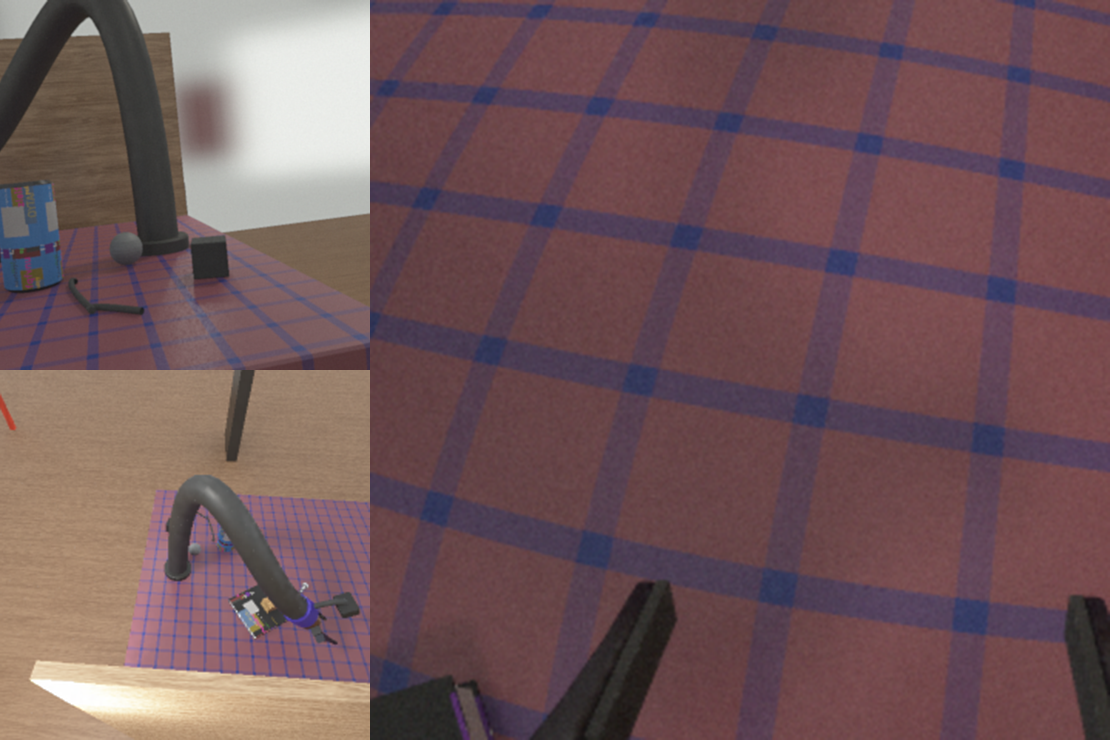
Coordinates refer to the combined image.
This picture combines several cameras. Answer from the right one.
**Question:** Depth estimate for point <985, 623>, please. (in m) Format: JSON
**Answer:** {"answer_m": 0.165}

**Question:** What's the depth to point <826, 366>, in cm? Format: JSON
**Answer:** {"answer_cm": 19.6}

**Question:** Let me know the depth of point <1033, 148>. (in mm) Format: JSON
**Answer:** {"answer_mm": 222}

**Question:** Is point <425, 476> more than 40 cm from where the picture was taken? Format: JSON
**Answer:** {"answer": false}

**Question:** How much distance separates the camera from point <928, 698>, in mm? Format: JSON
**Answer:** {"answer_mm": 159}

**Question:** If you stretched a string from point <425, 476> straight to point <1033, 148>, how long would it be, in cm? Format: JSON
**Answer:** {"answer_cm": 19.8}

